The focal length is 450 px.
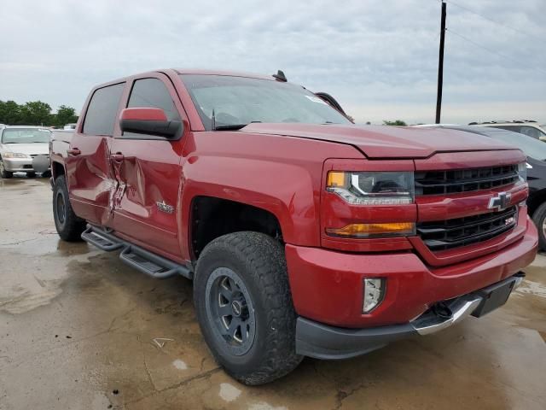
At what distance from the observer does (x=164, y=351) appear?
2979 millimetres

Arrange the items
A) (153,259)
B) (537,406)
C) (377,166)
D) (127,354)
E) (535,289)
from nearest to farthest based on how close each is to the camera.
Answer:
(377,166) < (537,406) < (127,354) < (153,259) < (535,289)

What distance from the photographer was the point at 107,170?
3982mm

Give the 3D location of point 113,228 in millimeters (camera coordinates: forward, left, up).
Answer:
(3979, 1399, -206)

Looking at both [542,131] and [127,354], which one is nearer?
[127,354]

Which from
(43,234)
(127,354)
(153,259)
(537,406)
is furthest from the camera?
(43,234)

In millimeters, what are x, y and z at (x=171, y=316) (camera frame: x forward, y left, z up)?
(3529, 795, -869)

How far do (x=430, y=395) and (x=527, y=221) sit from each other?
1297 millimetres

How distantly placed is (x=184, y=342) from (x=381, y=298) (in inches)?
64.2

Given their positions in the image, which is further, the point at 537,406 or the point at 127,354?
the point at 127,354

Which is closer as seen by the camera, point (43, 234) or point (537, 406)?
point (537, 406)

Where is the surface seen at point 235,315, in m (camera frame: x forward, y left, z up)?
(2.57, 0.22, -0.63)

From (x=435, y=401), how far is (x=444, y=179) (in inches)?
48.1

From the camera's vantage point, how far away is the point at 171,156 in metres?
3.03

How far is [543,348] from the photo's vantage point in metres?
3.07

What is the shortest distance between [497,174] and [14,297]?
3839 millimetres

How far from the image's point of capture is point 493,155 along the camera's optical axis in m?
2.43

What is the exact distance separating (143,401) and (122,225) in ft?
5.62

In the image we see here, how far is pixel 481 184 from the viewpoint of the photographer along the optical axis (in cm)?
235

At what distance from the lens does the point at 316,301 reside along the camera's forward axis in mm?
2059

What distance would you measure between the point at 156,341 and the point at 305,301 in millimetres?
1478

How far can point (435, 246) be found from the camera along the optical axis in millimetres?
2133

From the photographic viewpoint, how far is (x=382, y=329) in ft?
6.85
